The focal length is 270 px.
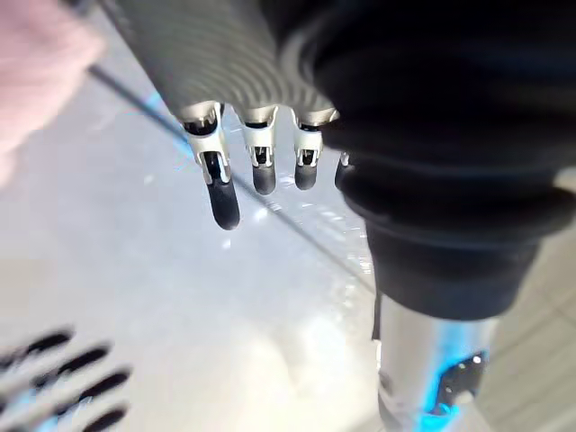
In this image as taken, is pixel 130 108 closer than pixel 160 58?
No

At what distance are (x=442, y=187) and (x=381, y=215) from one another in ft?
0.04

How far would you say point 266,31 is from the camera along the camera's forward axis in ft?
0.20

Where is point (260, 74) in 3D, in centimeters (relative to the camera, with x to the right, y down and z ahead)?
(-0.9, -4.1, 7.4)

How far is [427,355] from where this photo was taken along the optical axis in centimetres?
6.8

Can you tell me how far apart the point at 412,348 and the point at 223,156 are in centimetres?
15.1

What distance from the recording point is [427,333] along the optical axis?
0.07 m

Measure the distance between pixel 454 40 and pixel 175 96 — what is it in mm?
86

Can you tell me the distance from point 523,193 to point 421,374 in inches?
2.00

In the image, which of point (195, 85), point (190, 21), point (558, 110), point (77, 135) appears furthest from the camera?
point (77, 135)

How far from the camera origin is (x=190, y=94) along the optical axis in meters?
0.09

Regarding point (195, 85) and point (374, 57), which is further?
point (195, 85)

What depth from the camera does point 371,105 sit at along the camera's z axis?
55mm

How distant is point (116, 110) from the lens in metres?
0.17

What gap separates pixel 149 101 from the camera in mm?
171

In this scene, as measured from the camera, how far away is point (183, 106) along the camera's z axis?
104 millimetres

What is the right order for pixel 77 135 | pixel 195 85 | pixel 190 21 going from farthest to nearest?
pixel 77 135 → pixel 195 85 → pixel 190 21

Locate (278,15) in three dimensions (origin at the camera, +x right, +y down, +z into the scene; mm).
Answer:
(-3, -43, 56)

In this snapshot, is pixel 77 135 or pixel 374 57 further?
pixel 77 135

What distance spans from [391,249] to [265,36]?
5.7 centimetres

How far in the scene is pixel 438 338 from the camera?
65 mm

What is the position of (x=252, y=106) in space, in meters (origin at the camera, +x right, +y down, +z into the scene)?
(-0.013, -0.037, 0.087)
